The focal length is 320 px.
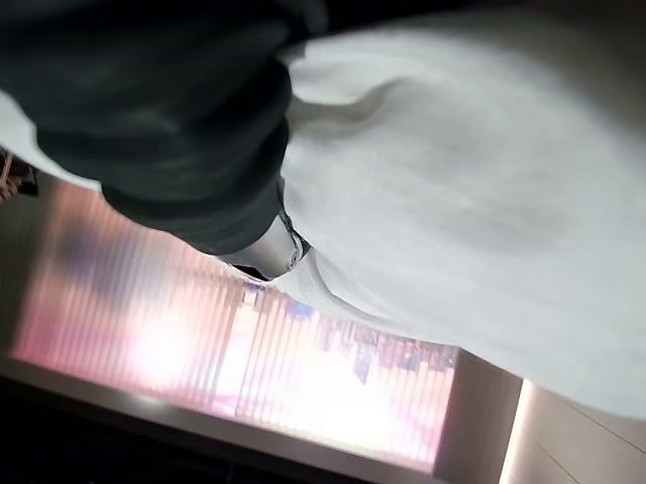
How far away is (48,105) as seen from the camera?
124 mm

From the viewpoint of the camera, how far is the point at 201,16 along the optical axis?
0.112 m

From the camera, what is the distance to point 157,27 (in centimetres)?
10.7

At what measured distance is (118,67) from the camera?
0.108m

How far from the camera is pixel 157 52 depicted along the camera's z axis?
0.360 ft

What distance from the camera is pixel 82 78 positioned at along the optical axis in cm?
10.9

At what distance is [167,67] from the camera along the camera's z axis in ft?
0.373

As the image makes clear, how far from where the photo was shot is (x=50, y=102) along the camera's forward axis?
0.400ft

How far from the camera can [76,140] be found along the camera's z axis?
0.441 ft

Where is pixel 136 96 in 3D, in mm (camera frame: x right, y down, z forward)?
(-63, -60, 118)
